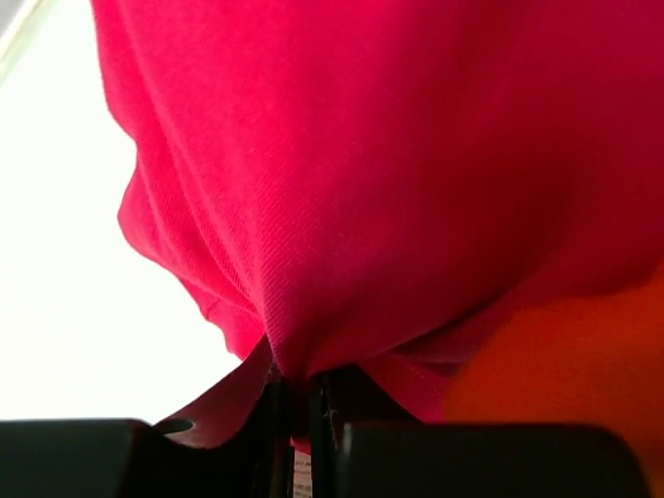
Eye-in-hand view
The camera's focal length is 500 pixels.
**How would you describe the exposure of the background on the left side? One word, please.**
Overexposed

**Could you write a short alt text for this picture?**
A black gripper pinches a bunched piece of bright crimson fabric against a white background.

**Relative to the camera, is the spot at pixel (x=270, y=273) farther off than the spot at pixel (x=182, y=363)? Reply YES or NO.**
NO

**Depth comparison between the crimson-magenta t-shirt located at (x=423, y=144) and the spot at pixel (x=4, y=114): which is farther?**
spot at pixel (x=4, y=114)

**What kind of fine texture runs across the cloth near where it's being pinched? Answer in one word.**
Ribbed

**How far is the spot at pixel (x=270, y=273) located from the crimson-magenta t-shirt located at (x=423, y=144)? Give it in cm. Digits only.**
4

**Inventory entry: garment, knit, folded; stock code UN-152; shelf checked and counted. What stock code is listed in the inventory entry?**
UN-152

**Estimate the distance between the camera and the spot at pixel (x=326, y=151). Give it in cm. Digits only.**
10

